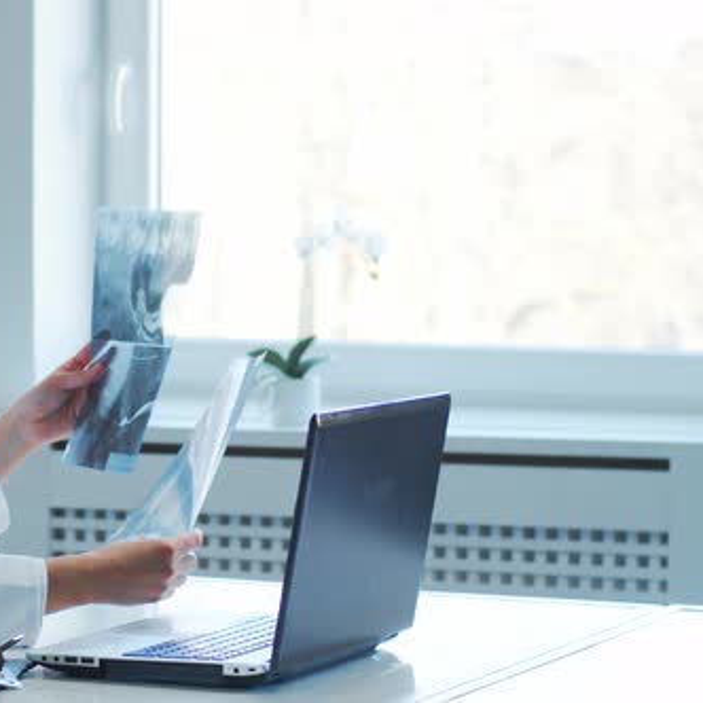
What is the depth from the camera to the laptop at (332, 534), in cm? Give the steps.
Edges: (77, 676), (447, 393)
Physical size across the line of sight ≈ 43.7 cm
Size in pixels = sqrt((447 - 77)^2 + (676 - 393)^2) = 466 px
Focal length ≈ 3060 px
Depth = focal length * physical size / size in pixels = 3060 * 43.7 / 466 = 287.0 cm
